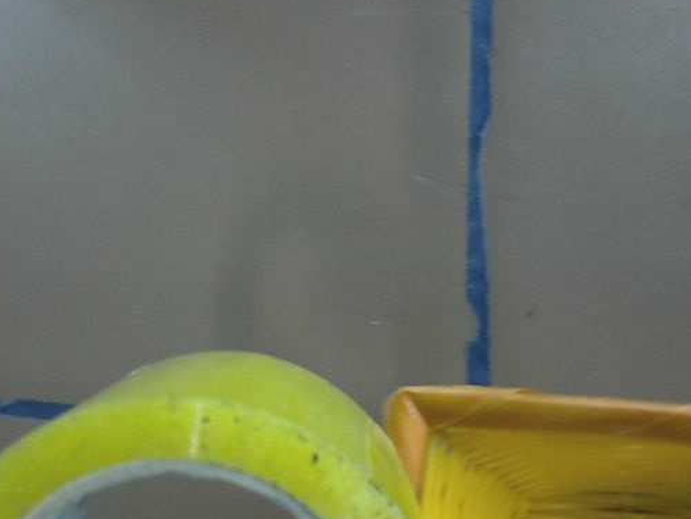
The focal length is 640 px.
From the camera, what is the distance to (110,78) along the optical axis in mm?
375

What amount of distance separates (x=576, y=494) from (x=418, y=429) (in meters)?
0.08

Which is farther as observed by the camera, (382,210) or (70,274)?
(70,274)

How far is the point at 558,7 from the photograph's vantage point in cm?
28.3

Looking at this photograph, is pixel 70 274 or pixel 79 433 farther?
pixel 70 274

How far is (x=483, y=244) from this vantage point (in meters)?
0.28

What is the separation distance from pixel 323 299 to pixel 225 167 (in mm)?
91

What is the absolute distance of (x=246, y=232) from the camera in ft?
1.07

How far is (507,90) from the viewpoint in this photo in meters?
0.29

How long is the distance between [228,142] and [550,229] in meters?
0.17

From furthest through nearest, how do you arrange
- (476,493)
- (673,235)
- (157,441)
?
(673,235)
(476,493)
(157,441)

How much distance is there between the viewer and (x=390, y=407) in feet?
0.70

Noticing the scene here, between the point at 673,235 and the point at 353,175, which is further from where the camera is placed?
the point at 353,175

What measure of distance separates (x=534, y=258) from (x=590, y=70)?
0.279ft

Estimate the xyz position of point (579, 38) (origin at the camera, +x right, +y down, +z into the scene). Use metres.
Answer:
(0.102, -0.097, 0.278)

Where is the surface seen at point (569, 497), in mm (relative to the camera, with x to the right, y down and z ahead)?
(84, 89, 243)

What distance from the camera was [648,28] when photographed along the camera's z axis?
0.27 metres

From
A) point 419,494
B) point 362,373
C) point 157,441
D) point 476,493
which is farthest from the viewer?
point 362,373

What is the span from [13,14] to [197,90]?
0.17 meters

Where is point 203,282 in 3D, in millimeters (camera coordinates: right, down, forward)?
(-73, 12, 330)

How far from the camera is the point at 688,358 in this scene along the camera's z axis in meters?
0.24

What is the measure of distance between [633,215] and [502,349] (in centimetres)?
7.6

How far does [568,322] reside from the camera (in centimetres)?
26.3
